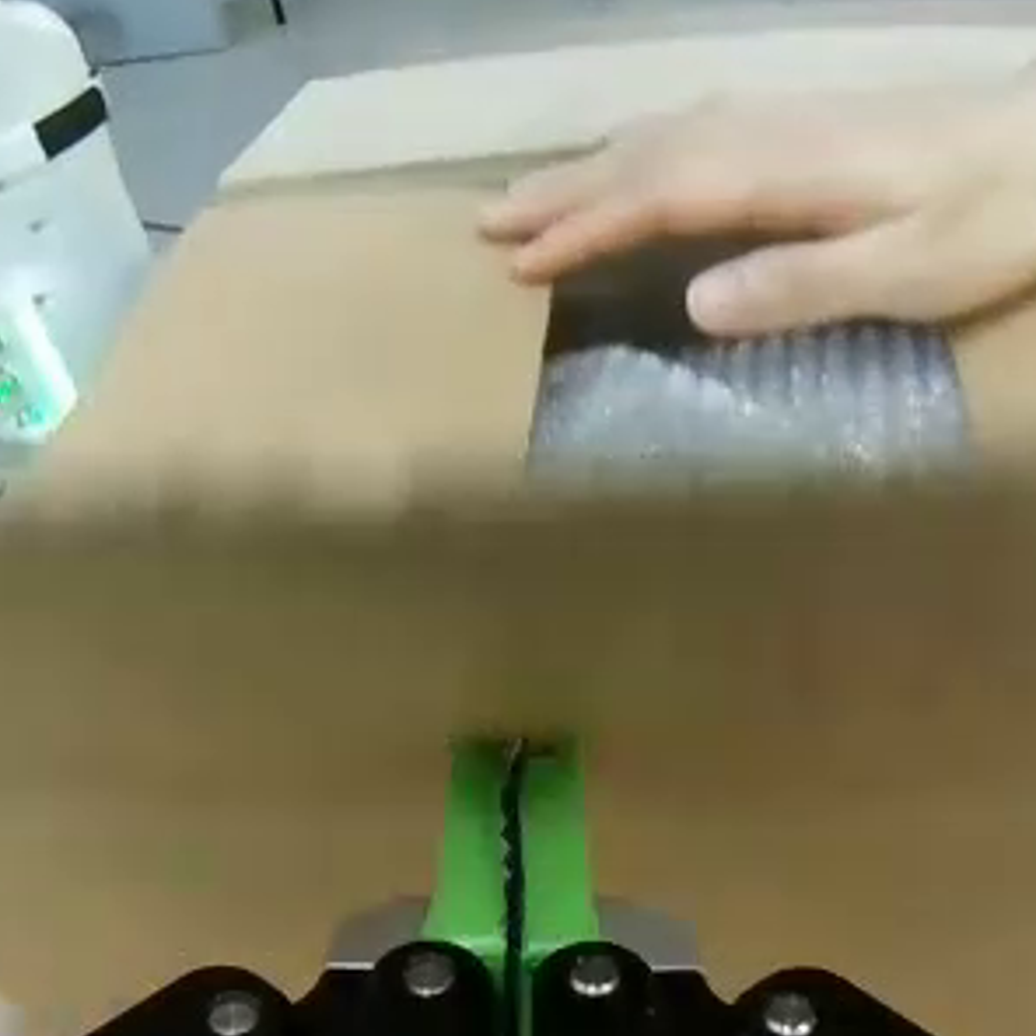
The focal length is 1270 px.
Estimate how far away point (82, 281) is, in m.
0.728
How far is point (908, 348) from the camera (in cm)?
28.0
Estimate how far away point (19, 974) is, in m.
0.261
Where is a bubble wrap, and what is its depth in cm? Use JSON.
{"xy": [838, 400], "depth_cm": 26.6}
